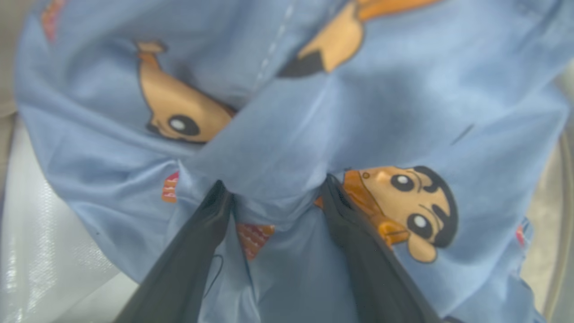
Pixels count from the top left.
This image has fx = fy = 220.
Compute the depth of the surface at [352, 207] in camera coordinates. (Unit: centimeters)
Approx. 8.3 cm.

